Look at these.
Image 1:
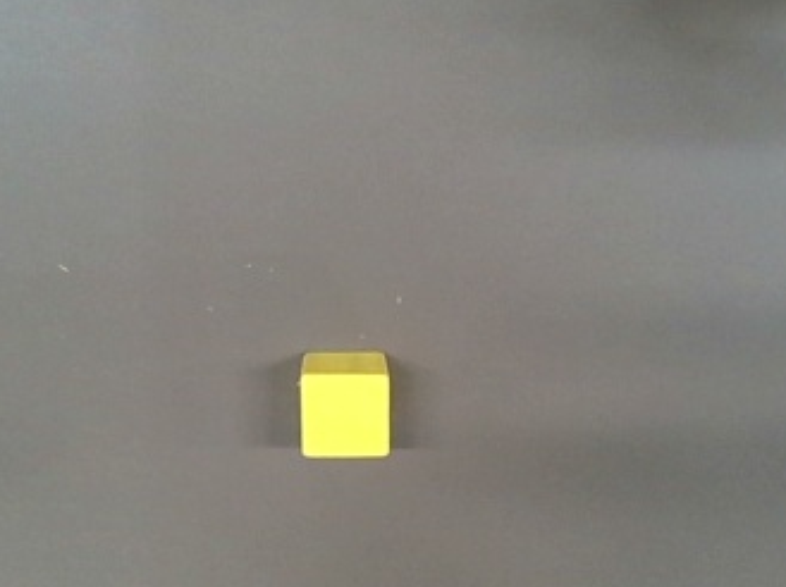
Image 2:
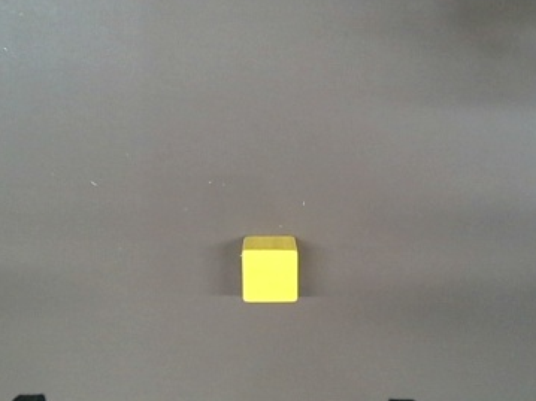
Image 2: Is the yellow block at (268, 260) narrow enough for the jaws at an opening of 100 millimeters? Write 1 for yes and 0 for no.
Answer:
1
